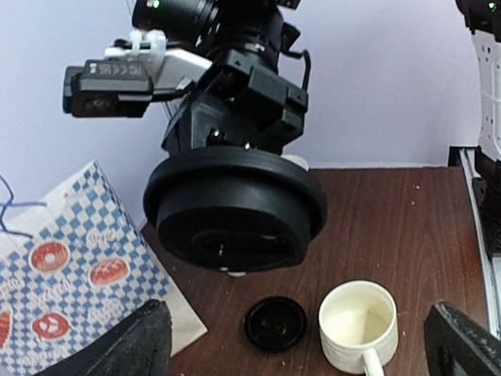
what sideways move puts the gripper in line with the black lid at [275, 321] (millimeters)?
About 33 millimeters to the left, I think.
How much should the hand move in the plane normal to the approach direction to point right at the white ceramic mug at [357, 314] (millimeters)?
It's 80 millimeters to the right and 267 millimeters down in the gripper's frame.
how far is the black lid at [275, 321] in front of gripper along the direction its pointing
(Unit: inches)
Approx. 8.6 inches.
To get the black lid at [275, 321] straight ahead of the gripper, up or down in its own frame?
In the end effector's frame, pointing straight at the black lid at [275, 321] requires the gripper to move down.
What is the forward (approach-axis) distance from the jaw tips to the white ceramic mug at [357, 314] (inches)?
About 8.2 inches along the axis.
